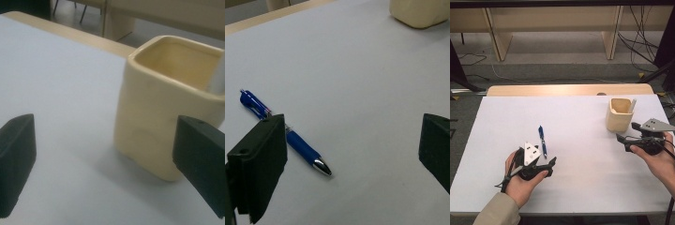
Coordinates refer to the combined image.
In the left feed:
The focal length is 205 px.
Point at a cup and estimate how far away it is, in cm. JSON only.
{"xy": [169, 108], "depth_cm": 15.1}
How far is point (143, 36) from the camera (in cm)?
212.1
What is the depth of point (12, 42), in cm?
42.7
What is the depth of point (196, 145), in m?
0.083
